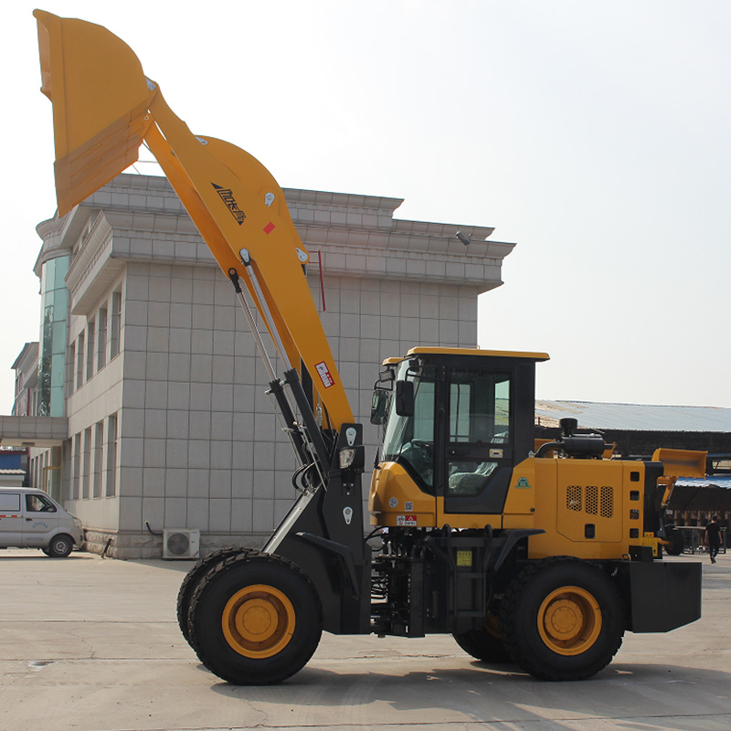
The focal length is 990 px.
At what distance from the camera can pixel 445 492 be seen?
10023 mm

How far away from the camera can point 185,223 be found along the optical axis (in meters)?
26.4

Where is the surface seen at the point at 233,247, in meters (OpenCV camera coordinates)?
(-1.35, -1.21, 10.15)

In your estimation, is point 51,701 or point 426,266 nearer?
point 51,701

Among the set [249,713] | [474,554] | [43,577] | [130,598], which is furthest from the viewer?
[43,577]

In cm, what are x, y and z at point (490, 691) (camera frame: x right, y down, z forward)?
(117, 305, 929)

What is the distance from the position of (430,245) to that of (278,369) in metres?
18.1

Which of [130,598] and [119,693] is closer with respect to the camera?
[119,693]

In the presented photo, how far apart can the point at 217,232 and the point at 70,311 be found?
27743 millimetres

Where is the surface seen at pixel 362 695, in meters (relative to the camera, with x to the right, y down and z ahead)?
(-0.03, 2.98, 8.97)

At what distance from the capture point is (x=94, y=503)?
30.4m

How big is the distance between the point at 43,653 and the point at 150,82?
6238 mm

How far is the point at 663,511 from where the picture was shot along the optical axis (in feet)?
36.0

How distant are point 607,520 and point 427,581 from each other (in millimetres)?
2144

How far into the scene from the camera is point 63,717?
7.75 m

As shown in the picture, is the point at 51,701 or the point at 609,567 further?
the point at 609,567

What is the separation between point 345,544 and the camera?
978 centimetres

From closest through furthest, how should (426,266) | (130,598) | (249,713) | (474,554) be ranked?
(249,713)
(474,554)
(130,598)
(426,266)

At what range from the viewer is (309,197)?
2873 cm

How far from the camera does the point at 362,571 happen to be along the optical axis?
970 centimetres

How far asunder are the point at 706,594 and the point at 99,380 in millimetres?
19025

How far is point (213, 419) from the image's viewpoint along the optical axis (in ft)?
87.5

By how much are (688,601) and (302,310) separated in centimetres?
505
